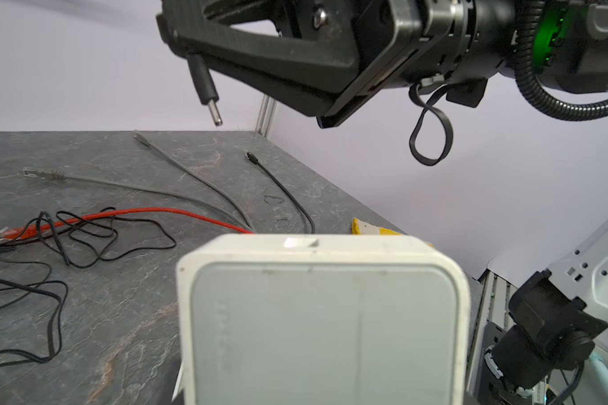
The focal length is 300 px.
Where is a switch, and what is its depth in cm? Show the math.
Location: (322, 356)
Edges: (181, 366), (465, 366)
Apparent size = 465 - 181 = 284 px
Physical size: about 6.7 cm
Depth = focal length * physical size / apparent size = 300 * 6.7 / 284 = 7.1 cm
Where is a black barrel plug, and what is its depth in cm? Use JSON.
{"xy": [206, 89], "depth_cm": 12.7}
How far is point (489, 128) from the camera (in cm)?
64.6
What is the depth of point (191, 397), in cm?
7.2
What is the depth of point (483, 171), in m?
0.67
